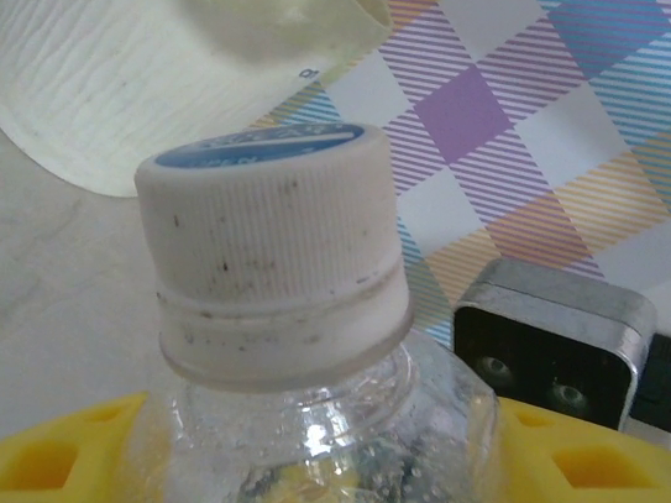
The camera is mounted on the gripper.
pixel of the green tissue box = Not found.
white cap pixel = 272,251
